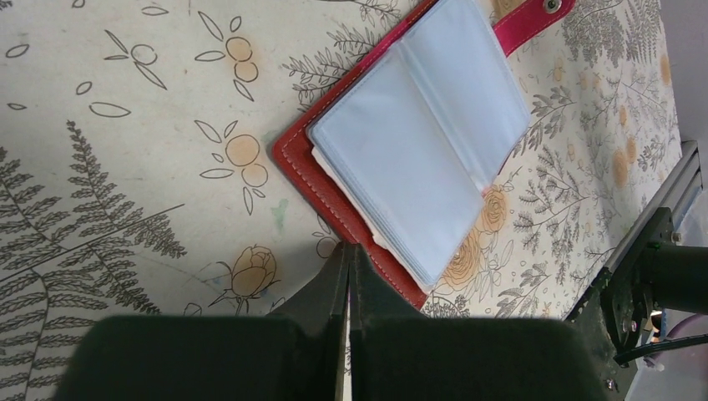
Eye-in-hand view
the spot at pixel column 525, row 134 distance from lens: 246 millimetres
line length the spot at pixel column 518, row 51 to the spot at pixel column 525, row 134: 57 millimetres
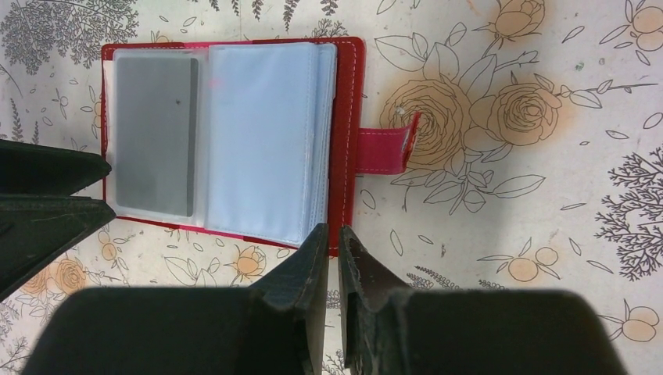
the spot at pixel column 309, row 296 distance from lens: 81 millimetres
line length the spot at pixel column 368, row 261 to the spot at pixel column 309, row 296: 26 millimetres
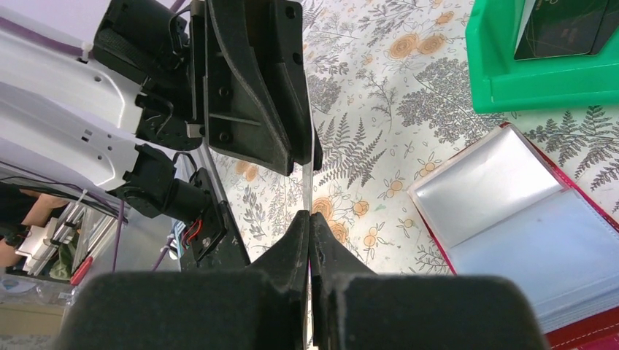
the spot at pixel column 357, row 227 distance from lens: 325 millimetres
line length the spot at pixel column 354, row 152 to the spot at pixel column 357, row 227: 95 millimetres
